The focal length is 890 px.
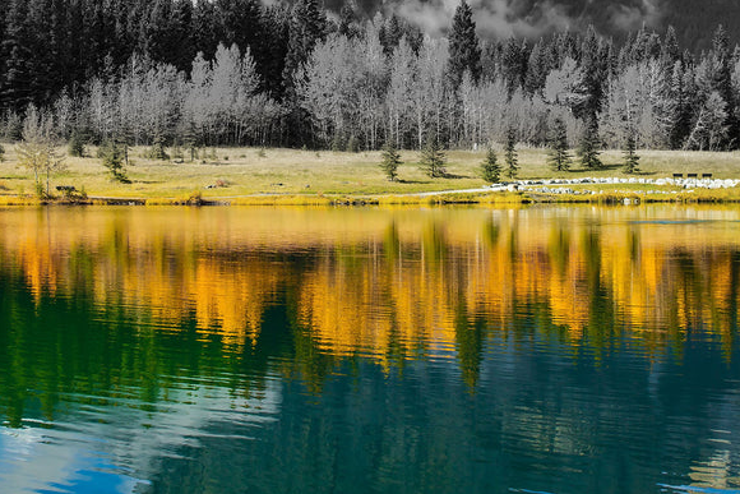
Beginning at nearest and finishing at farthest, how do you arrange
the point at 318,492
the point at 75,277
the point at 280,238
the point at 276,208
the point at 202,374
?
the point at 318,492 < the point at 202,374 < the point at 75,277 < the point at 280,238 < the point at 276,208

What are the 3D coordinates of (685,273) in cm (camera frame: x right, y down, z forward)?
(1230, 106, 3428)

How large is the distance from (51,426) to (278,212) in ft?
181

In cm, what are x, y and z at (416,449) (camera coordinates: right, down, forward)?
(77, 323, 1466)

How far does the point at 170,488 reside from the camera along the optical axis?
1332cm

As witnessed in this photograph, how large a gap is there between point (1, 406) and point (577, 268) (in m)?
24.1

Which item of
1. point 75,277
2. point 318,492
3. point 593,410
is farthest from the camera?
point 75,277

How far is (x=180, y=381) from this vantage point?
19.1 meters

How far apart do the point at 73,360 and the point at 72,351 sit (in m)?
0.95

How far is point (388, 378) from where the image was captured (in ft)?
62.4

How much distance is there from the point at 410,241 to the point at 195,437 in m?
32.2

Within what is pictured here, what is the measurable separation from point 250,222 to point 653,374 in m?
43.9

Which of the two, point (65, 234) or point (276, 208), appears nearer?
point (65, 234)

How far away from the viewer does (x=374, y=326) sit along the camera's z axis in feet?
81.1

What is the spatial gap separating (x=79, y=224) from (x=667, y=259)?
124ft

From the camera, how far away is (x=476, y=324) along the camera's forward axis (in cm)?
2455

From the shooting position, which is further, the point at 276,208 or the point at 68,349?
the point at 276,208

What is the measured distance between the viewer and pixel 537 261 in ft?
127

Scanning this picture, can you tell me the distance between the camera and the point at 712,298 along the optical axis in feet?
93.8

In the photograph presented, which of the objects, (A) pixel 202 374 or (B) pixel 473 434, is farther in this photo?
(A) pixel 202 374

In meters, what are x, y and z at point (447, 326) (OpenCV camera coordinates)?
(2.12, 2.13, 24.50)

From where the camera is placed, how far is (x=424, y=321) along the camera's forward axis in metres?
25.3

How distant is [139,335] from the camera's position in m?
23.8
